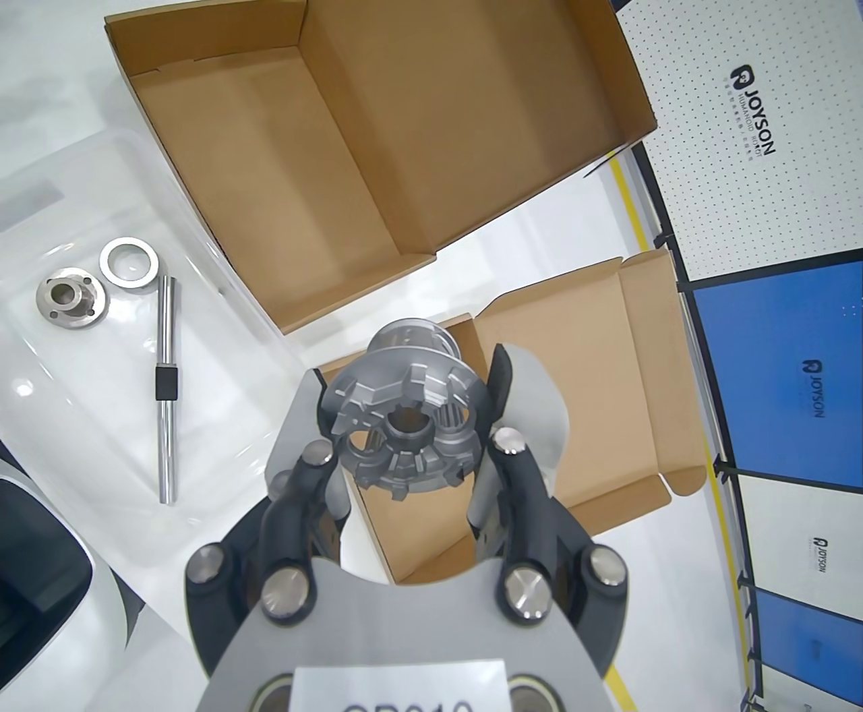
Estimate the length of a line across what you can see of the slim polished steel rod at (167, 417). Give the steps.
Physical size ≈ 22.6 cm
Endpoints: (167, 275), (167, 503)
Size in the image = 503 − 275 = 228 px
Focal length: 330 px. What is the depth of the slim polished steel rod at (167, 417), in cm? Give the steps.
Depth = focal length × physical size / size in the image = 330 × 22.6 / 228 = 32.7 cm
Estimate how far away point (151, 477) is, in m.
0.303
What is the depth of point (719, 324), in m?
1.723
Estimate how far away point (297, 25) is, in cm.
34.7
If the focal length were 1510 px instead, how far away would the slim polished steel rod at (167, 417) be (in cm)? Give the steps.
Depth = focal length × physical size / size in the image = 1510 × 22.6 / 228 = 149.7 cm
